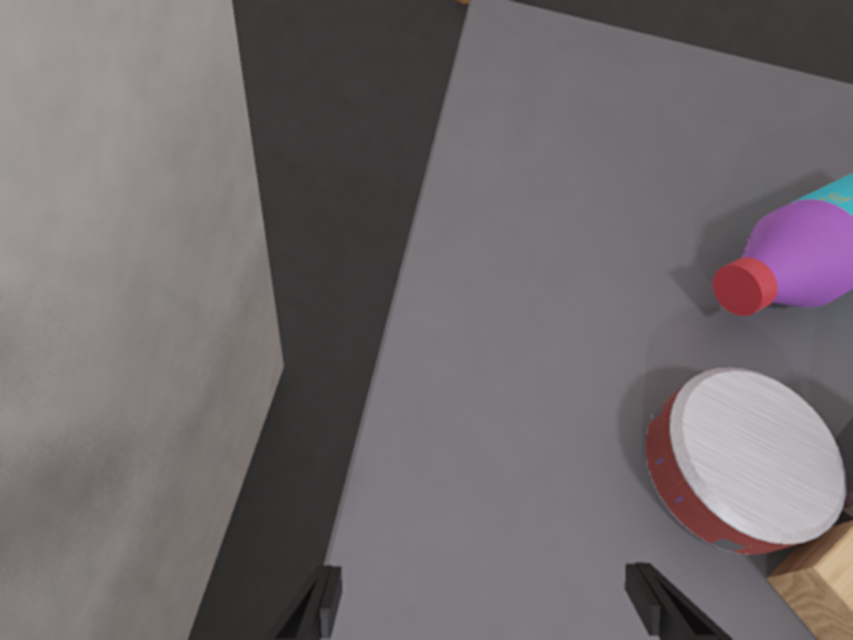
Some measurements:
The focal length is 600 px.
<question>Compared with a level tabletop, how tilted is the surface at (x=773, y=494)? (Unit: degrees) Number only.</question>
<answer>0</answer>
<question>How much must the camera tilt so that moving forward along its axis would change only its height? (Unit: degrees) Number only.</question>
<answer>32</answer>
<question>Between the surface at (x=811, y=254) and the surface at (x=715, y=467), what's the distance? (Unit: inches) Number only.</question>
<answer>5</answer>
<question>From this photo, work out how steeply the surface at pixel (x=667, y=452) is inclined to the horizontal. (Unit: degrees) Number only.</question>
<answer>89</answer>
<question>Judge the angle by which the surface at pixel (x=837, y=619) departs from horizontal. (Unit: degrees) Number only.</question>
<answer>90</answer>
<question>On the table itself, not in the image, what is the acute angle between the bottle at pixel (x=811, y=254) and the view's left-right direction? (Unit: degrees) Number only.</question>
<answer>31</answer>
